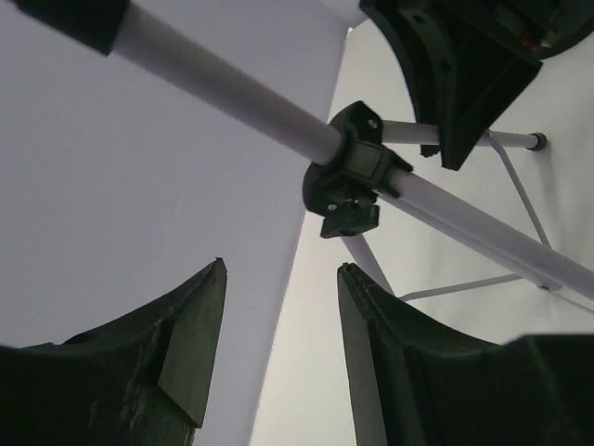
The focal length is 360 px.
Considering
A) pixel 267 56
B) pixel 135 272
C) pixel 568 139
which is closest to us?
pixel 568 139

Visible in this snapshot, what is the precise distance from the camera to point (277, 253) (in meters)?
0.701

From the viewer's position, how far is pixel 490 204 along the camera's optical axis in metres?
0.425

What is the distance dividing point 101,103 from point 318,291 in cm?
44.7

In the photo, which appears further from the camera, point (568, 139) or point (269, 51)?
point (269, 51)

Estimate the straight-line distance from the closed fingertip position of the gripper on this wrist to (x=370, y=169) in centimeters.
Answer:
6.2

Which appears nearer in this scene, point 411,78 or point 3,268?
point 411,78

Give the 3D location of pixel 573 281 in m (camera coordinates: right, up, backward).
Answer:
(0.143, -0.028, -0.187)

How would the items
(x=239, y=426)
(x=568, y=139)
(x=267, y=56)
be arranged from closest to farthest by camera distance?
(x=568, y=139)
(x=239, y=426)
(x=267, y=56)

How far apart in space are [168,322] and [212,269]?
48mm

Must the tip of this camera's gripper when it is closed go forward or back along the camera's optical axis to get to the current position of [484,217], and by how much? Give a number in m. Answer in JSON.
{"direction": "forward", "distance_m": 0.031}

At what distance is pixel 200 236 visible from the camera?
61.4cm

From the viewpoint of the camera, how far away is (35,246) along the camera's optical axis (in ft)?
1.582

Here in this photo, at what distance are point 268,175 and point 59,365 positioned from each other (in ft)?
2.178

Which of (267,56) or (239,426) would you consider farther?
(267,56)

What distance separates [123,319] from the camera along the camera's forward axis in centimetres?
8.9

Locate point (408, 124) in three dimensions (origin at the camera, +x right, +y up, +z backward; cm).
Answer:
(6.9, 6.5, -22.8)

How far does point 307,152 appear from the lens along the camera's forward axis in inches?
6.89

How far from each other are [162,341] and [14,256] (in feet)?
1.701

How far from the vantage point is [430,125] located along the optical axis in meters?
0.243

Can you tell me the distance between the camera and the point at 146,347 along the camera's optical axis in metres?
0.072

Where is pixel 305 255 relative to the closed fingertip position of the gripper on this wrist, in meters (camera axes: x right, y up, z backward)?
(0.018, -0.033, -0.534)

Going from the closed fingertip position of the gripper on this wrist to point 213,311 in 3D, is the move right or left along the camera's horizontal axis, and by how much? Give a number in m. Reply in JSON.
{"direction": "left", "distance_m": 0.023}

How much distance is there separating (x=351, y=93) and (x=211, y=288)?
0.697 m

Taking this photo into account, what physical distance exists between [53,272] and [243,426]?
0.406 metres

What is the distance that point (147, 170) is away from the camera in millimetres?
570

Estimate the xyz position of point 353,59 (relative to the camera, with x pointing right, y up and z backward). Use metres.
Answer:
(0.116, 0.360, -0.778)
